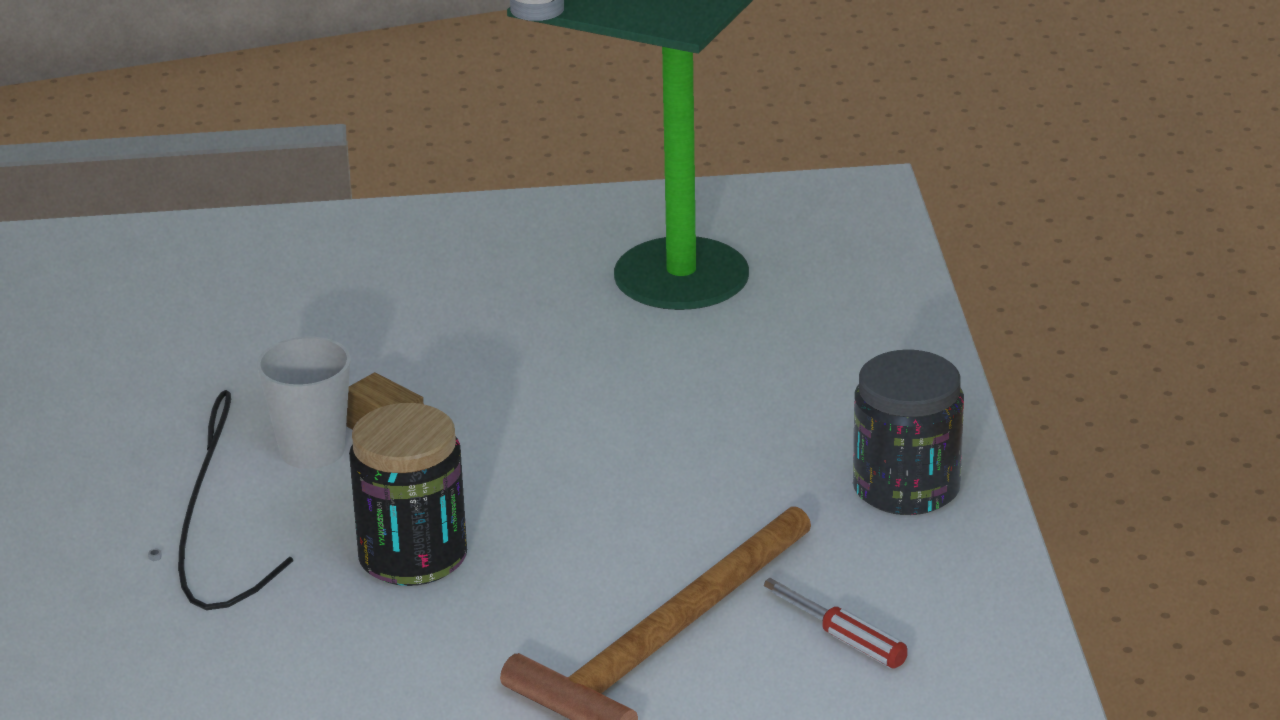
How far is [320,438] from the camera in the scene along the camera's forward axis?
2479 mm

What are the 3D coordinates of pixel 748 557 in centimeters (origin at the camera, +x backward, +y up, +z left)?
(-233.9, -15.3, -8.4)

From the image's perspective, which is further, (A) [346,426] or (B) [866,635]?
(A) [346,426]

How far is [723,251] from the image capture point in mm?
2769

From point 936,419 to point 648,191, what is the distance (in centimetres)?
59.6

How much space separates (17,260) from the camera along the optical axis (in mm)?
2800

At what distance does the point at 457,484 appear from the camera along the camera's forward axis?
2332 mm

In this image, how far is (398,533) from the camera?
7.620 feet

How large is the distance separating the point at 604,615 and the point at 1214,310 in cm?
186.0

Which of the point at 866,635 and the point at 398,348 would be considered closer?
the point at 866,635

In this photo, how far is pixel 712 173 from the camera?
14.215 ft

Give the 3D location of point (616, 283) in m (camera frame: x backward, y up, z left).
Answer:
(-2.734, 0.069, 0.021)

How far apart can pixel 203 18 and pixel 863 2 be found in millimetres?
1041

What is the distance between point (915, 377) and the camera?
7.848 feet

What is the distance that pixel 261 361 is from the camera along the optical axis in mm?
2476

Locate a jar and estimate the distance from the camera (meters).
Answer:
(408,494), 2.303 meters

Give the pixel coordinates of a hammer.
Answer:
[649, 632]

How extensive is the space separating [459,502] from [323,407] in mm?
182

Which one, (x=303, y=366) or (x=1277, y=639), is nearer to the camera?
(x=303, y=366)
